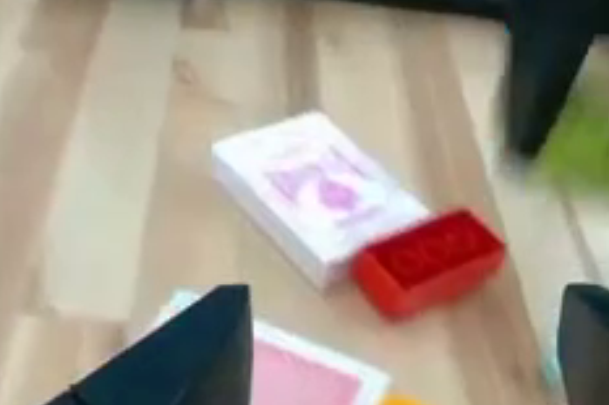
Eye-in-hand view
Query: After a horizontal flip of the image, would the red brick at pixel (429, 259) sit on the left side of the card at pixel (317, 192)?
Result: yes
Query: After turning this image 90 degrees to the right, is the red brick at pixel (429, 259) in the top or bottom half?
Result: bottom
Query: Rotate this image 180 degrees: would the red brick at pixel (429, 259) then appear higher than the card at pixel (317, 192)?
Result: yes
